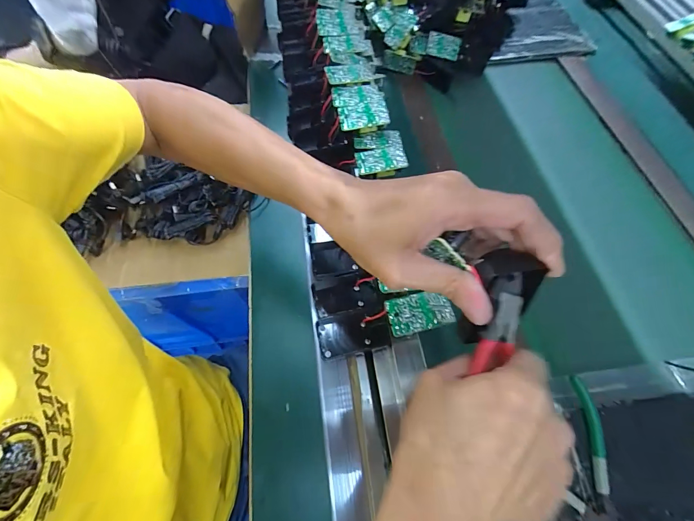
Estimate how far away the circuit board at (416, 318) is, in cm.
31.7
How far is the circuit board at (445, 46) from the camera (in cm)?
59.9
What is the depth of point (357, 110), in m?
0.423
